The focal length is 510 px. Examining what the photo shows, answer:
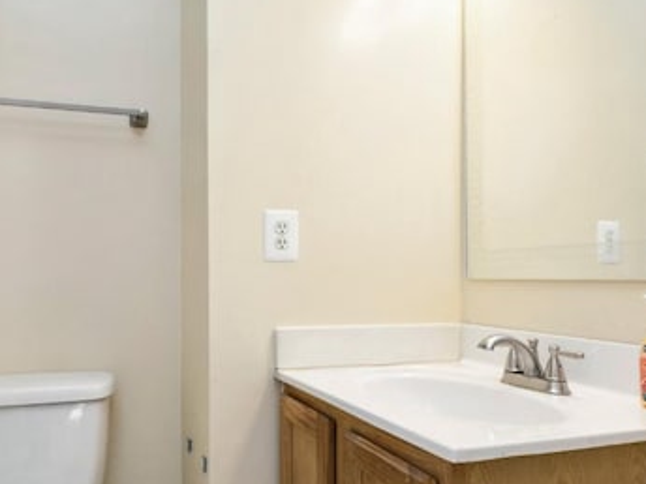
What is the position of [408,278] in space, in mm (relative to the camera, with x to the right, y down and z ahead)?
(212, 104, 1420)

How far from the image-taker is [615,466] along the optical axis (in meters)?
0.83

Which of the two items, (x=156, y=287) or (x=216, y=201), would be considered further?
(x=156, y=287)

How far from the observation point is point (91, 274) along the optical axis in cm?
134

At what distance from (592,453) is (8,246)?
4.42 feet

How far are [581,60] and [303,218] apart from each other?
69 cm

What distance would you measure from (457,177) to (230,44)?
710 millimetres

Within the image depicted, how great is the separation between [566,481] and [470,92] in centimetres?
105

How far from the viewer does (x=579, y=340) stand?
1.18m

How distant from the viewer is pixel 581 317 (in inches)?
47.4

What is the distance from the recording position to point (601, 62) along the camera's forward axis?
1.24 m

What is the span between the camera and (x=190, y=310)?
1.35m

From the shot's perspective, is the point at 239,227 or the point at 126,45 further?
the point at 126,45

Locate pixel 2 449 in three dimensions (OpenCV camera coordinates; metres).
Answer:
(-0.76, 0.50, 1.05)

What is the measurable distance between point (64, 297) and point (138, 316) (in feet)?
0.70

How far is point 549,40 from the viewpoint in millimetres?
1358

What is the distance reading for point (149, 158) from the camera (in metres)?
1.44

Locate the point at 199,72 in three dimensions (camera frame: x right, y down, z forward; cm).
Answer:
(-32, -43, 129)

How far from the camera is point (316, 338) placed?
1.26 meters

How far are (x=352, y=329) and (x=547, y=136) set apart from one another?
0.64 meters

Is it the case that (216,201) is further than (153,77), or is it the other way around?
(153,77)
